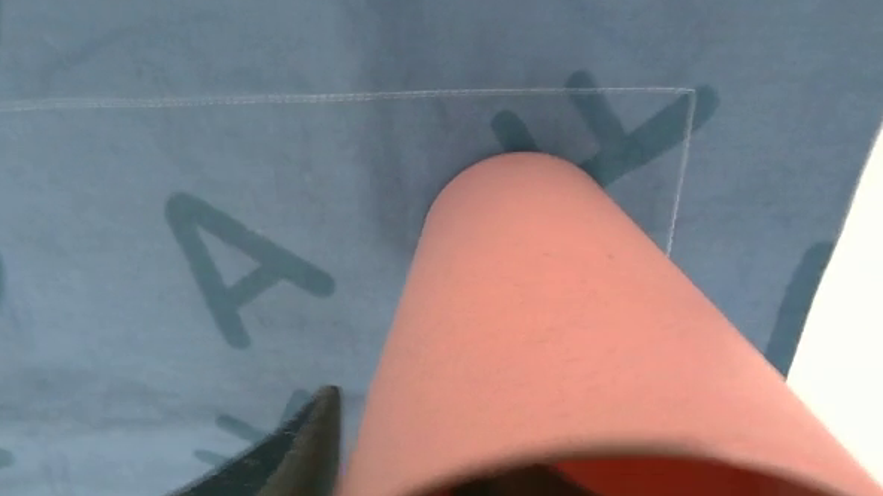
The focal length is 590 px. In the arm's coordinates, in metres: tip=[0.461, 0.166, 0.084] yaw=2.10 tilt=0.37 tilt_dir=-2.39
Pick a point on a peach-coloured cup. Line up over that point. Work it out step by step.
Peach-coloured cup: at (665, 420)
Spot straight below the gripper: (407, 290)
Error right in the picture ≈ 0.037 m
Error up in the picture ≈ 0.049 m, ignoring height (the point only appears below the landing spot because of the viewpoint)
Picture right, in the arm's axes = (cos(yaw), sin(yaw)) = (cos(2.10), sin(2.10)) = (-0.505, 0.863)
Picture up, in the arm's axes = (-sin(yaw), cos(yaw)) = (-0.863, -0.505)
Move = error right × picture right + error up × picture up = 0.037 × (-0.505, 0.863) + 0.049 × (-0.863, -0.505) = (-0.061, 0.007) m
Goal = tip + move = (0.461, 0.166) + (-0.061, 0.007) = (0.400, 0.173) m
Length of the move = √((-0.061)² + 0.007²) = 0.061 m
Lined up to begin with (within 0.02 m)? 0.061 ≥ 0.02, so no
